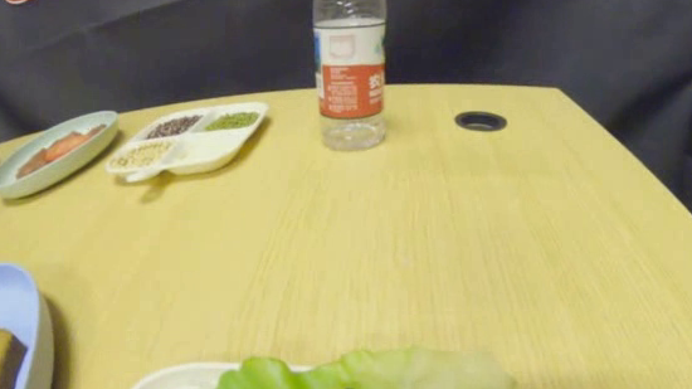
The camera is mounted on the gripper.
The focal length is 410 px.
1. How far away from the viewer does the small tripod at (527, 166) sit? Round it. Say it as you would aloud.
Not in frame.
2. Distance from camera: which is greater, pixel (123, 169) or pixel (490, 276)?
Pixel (123, 169).
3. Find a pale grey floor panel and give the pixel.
Can't see any pale grey floor panel.
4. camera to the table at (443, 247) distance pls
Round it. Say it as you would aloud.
Ten inches.
